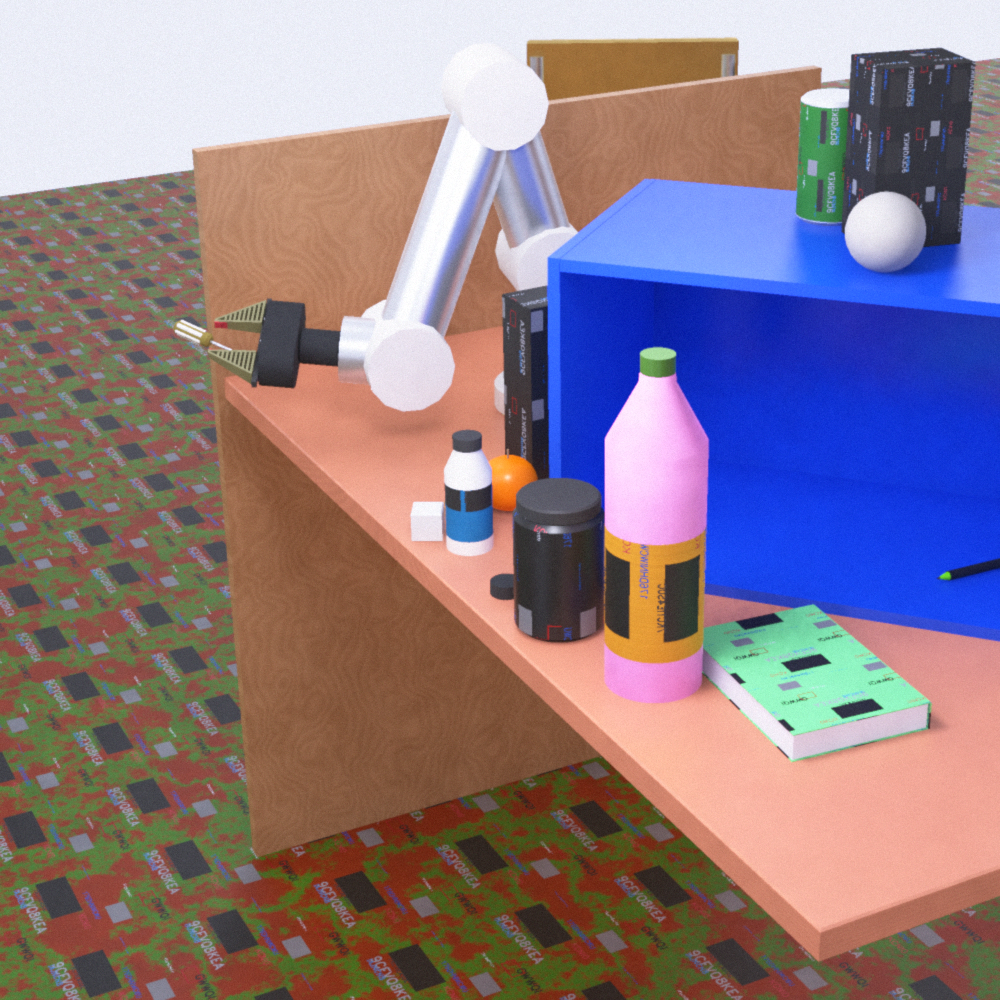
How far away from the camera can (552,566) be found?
1755 millimetres

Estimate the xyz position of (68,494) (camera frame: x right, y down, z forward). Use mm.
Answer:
(-883, -11, 3924)

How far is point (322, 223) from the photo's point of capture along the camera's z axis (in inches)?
95.83

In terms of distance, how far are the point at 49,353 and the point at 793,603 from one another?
3.206m

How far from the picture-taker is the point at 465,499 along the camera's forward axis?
1.939 metres

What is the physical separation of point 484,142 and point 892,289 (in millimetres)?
608

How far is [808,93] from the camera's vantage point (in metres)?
1.861

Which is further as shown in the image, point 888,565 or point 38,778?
point 38,778

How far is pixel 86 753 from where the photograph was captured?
3.013 metres

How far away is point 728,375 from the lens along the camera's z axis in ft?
6.891

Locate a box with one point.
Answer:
(911,134)

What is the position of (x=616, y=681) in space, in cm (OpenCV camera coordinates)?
(10.3, 16.1, 170.0)

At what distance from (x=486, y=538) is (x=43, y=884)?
1.088 meters

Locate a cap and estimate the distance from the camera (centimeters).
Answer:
[502, 586], 187.1 centimeters

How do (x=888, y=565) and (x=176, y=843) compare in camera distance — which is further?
(x=176, y=843)

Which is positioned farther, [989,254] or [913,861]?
[989,254]

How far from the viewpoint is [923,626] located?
1.803 meters

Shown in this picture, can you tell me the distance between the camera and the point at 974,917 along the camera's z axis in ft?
8.495

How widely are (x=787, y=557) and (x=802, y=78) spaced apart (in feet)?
3.324
